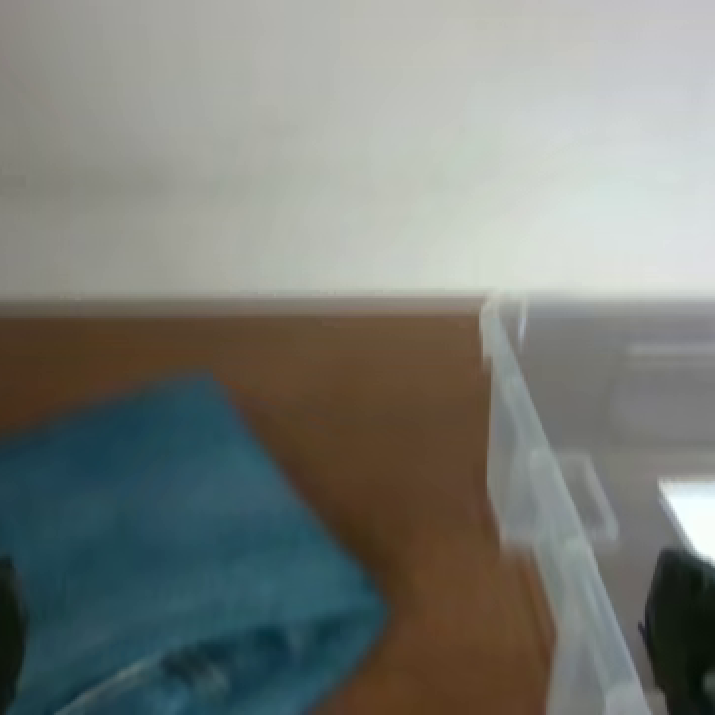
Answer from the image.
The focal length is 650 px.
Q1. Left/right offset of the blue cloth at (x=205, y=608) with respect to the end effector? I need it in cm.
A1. left 6.6 cm

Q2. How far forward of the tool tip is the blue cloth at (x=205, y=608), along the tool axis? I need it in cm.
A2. 15.6 cm

